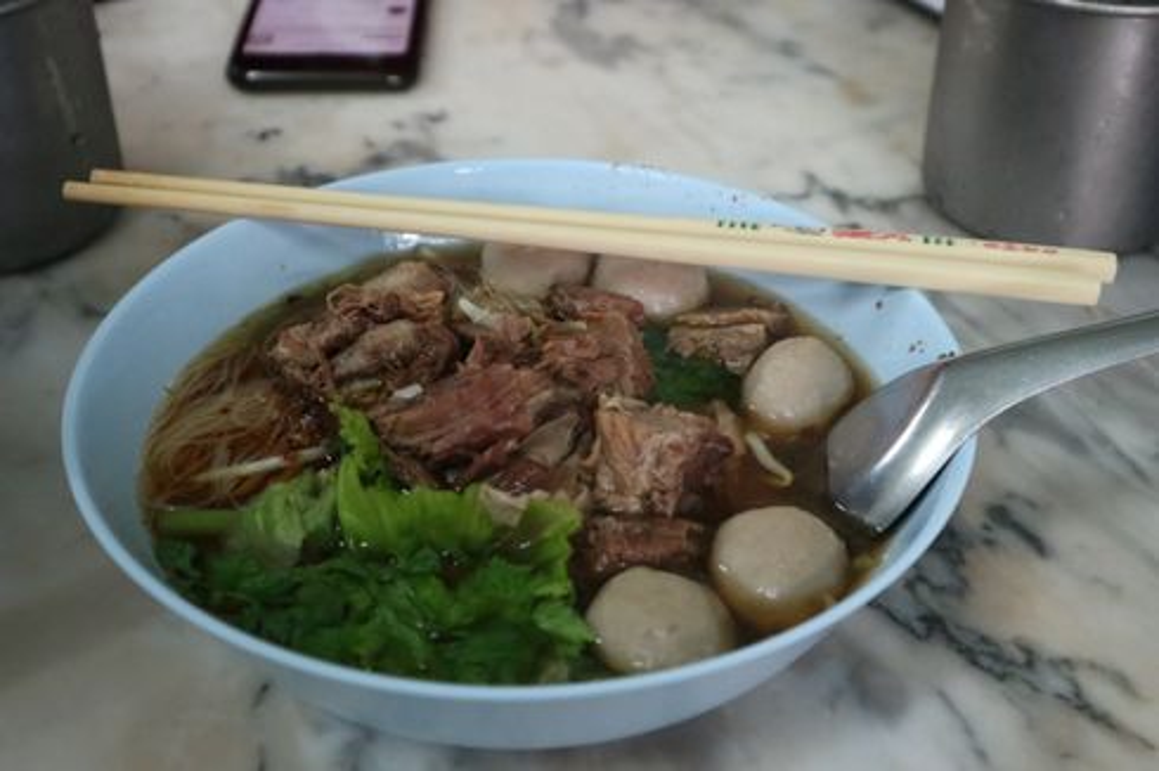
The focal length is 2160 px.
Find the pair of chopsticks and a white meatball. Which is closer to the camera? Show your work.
Pair of chopsticks: pixel (639, 235), depth: about 48.4 cm
White meatball: pixel (658, 620), depth: about 42.0 cm
Comparison: 42.0 < 48.4
Answer: white meatball
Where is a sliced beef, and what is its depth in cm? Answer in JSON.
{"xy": [471, 419], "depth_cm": 46.0}
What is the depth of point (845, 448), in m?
0.460
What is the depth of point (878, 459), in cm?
44.7
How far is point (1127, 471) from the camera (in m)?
0.504
